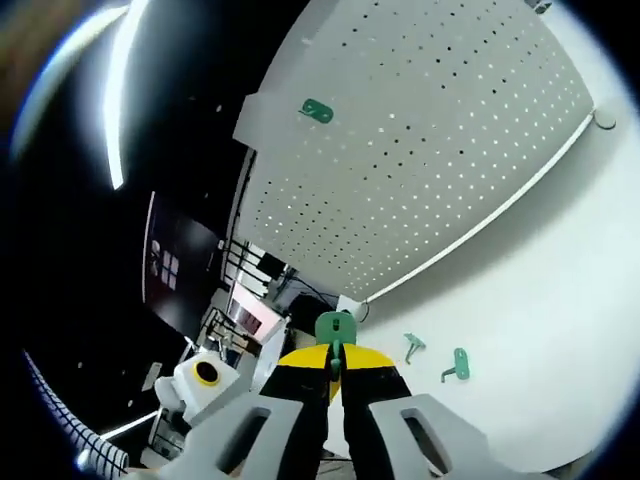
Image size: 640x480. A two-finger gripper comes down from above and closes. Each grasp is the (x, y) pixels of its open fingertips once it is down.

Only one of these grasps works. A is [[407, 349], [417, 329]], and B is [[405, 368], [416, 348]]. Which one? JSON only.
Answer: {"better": "A", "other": "misses"}

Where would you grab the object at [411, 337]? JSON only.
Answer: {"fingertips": [[410, 350], [421, 332]]}

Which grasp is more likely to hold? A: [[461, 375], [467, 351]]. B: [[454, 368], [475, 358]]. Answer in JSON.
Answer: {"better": "B", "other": "too_narrow"}

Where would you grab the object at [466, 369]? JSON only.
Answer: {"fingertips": [[462, 391], [463, 338]]}

